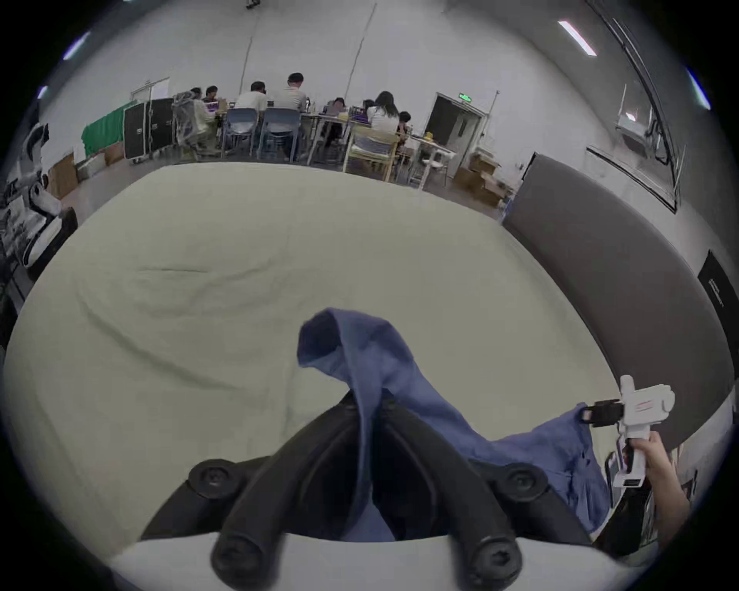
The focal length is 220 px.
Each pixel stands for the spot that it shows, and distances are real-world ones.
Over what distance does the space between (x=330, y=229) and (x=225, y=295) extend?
301 mm

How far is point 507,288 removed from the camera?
55.8cm

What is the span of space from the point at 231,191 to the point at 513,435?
0.928 metres

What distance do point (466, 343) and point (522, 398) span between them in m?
0.153

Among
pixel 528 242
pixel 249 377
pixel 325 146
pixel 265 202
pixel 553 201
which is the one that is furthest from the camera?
pixel 325 146

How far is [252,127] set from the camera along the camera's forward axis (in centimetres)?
198.7

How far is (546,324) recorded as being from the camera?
1.605ft

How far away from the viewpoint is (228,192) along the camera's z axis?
1.828 ft

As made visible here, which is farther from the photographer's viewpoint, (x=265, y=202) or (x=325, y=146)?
(x=325, y=146)

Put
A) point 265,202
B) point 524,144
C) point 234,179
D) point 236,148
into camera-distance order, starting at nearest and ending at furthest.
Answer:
point 265,202, point 234,179, point 236,148, point 524,144

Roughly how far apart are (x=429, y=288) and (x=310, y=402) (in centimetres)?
32.5

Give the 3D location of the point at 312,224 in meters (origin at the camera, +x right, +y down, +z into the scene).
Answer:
(-0.142, -0.177, 0.510)

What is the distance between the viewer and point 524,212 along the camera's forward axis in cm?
95.2

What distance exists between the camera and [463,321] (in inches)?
15.88

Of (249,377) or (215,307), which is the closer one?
(249,377)

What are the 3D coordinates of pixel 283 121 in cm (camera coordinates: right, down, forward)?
(-100.0, -203.1, 187.8)

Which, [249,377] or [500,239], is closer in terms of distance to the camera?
[249,377]

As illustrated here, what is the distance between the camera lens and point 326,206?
0.609m

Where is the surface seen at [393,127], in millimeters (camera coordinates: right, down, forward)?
(260, -1877, 1958)

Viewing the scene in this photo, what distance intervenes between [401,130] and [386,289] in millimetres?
3875

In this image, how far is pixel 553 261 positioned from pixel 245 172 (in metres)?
1.415

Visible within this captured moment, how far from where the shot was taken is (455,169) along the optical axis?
17.800 ft

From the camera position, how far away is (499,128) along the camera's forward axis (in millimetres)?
4216
